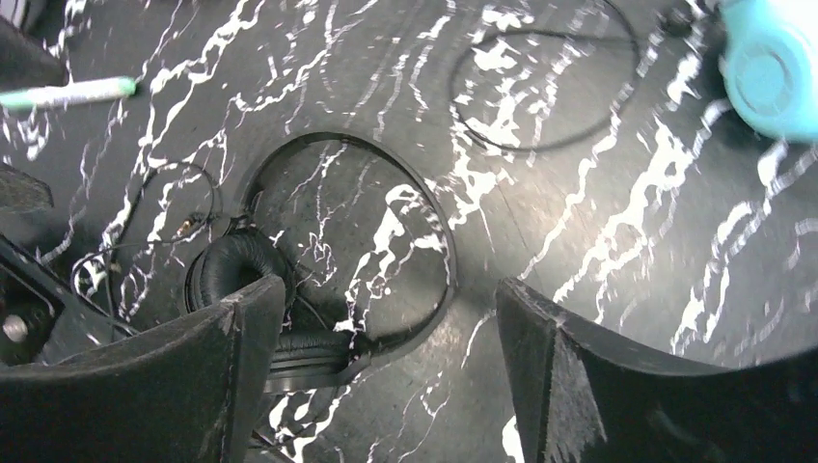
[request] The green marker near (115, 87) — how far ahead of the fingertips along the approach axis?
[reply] 22.2 cm
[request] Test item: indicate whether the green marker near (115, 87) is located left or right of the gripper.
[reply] Left
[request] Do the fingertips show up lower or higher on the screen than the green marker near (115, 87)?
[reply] Lower
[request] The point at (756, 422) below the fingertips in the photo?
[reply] Yes
